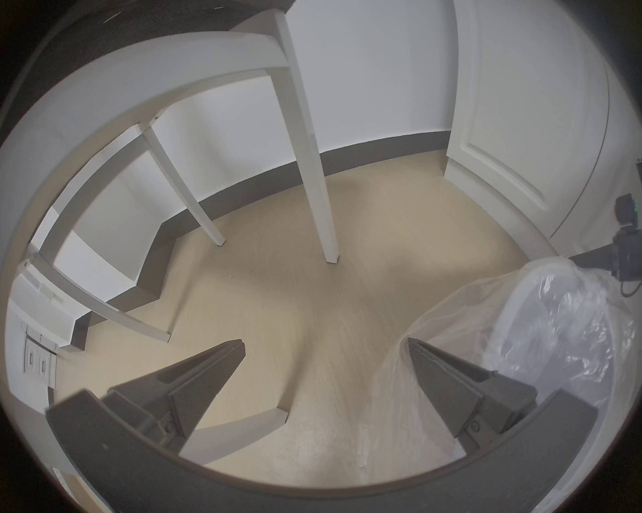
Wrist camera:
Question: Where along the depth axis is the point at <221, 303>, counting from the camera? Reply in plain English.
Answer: Estimated at 0.39 meters.

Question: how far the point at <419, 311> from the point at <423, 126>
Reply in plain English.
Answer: Somewhere around 0.73 meters.

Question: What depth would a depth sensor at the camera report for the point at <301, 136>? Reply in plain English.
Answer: The point at <301, 136> sits about 0.18 meters away.

